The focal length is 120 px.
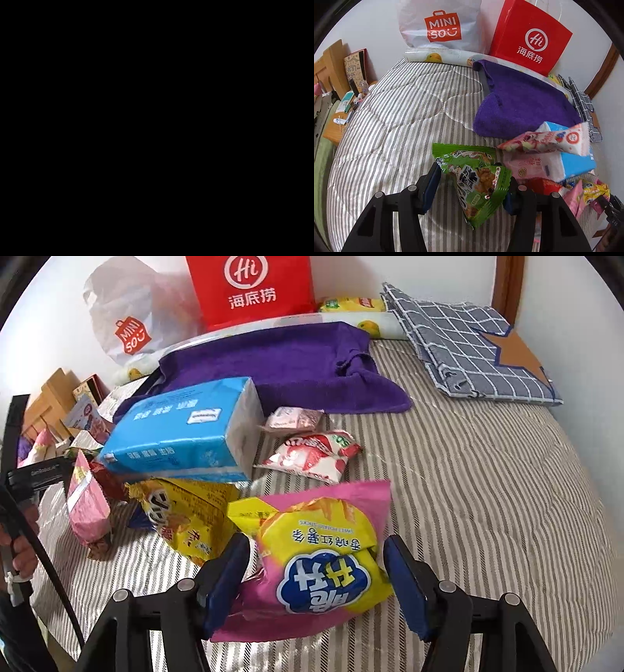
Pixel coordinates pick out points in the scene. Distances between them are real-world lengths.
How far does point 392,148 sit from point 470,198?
0.387ft

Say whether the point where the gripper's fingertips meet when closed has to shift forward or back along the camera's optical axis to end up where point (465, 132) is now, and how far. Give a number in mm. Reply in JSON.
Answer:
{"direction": "forward", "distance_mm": 43}

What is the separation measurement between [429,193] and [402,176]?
6.6 cm

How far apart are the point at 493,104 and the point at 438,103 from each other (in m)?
0.095

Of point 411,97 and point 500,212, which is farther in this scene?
point 411,97

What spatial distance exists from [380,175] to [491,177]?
127 millimetres

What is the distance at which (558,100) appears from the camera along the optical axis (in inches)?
12.34

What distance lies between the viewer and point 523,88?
0.947 feet

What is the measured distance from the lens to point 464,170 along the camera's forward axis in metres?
0.089

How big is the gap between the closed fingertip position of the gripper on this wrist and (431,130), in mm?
71

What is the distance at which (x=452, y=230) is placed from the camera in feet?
0.314

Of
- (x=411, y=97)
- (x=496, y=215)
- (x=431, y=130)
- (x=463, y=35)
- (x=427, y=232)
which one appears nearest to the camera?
(x=427, y=232)

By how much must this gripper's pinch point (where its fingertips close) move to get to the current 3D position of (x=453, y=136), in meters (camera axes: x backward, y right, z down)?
(-0.033, -0.018, -0.032)

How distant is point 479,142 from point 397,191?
126 mm

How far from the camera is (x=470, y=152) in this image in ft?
0.351

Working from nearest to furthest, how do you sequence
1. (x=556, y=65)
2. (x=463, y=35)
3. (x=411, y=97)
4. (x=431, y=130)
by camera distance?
(x=431, y=130), (x=411, y=97), (x=463, y=35), (x=556, y=65)

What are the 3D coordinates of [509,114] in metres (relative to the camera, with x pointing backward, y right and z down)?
(-0.207, 0.077, -0.037)

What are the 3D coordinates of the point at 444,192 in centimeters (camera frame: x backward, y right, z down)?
(-12.0, -2.5, 6.4)

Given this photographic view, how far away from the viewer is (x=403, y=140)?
0.472ft

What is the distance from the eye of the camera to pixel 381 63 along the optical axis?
0.387 meters

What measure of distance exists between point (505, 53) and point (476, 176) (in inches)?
14.95

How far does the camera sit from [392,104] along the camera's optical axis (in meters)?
0.174

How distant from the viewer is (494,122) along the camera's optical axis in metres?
0.157

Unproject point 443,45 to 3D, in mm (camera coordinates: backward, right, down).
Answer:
(-252, -64, -241)

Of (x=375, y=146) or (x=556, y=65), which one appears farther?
(x=556, y=65)

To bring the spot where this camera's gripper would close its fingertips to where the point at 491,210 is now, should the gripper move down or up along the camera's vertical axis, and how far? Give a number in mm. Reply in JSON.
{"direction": "down", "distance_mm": 20}

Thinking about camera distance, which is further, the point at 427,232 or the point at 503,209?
the point at 503,209
